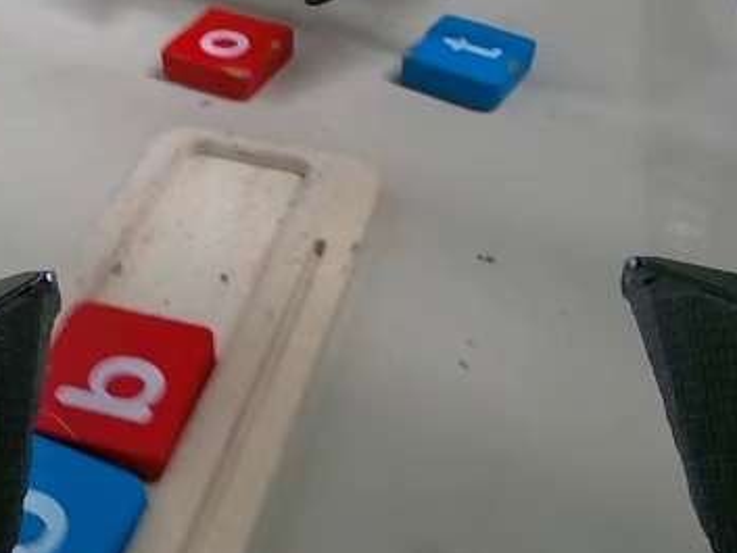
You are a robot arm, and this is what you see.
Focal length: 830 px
Need the farther of the spot at (51, 90) and the spot at (683, 420) from the camera.
Answer: the spot at (51, 90)
Need the farther of the spot at (358, 266) and the spot at (403, 151) from the camera.
Answer: the spot at (403, 151)
Where along the depth axis is the spot at (197, 99), counting from the camera in cm?
Answer: 23.7cm
What's the camera depth reading for the spot at (710, 218) in cm?
Answer: 21.5cm
Estimate, in the real 3D scene, the distance from the spot at (197, 99) to the spot at (403, 151). Report lengths in cm.
Answer: 6.3cm
Where along the depth axis is the spot at (80, 184), counting from the camera in cm?
Answer: 20.7cm
Tell me the distance between the spot at (710, 218) and the spot at (80, 184). Report lengths in cm.
Answer: 15.9cm
